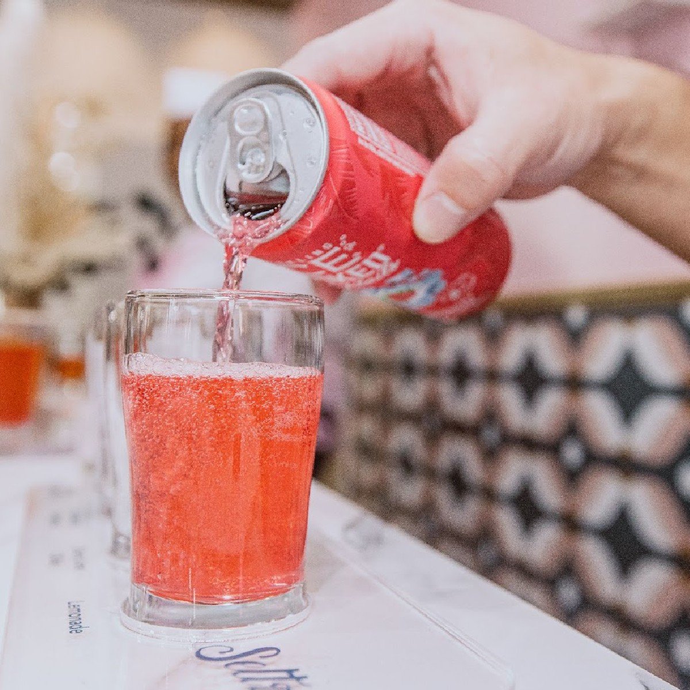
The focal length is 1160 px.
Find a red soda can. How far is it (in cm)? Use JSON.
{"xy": [331, 196], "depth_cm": 35.3}
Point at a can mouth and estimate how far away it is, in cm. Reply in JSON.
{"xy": [253, 148], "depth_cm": 37.1}
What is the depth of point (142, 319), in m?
0.333
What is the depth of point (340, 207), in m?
0.358
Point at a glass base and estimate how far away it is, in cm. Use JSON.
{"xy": [211, 616], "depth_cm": 32.2}
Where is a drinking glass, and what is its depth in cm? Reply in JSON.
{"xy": [218, 459], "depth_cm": 32.3}
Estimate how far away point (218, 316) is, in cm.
32.7
